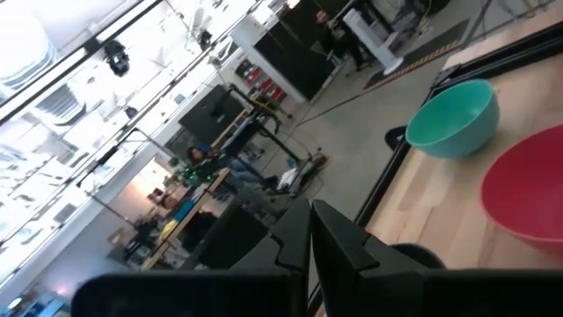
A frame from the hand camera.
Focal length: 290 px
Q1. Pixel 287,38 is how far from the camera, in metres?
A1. 4.74

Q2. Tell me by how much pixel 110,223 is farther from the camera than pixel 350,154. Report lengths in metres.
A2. 0.89

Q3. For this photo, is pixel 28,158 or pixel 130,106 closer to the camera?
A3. pixel 28,158

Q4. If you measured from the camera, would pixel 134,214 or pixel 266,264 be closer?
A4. pixel 266,264

